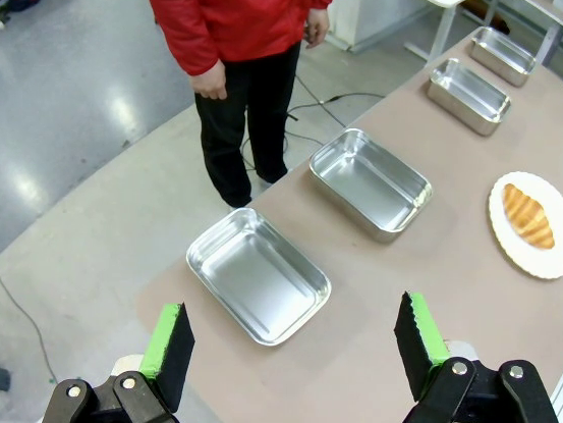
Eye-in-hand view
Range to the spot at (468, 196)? 61.7 cm.
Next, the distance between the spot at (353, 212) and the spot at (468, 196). 23.9 cm.
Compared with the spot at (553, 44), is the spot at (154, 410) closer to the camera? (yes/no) Yes.
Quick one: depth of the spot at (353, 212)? 56.2 cm.
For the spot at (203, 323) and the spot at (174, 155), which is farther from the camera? The spot at (174, 155).
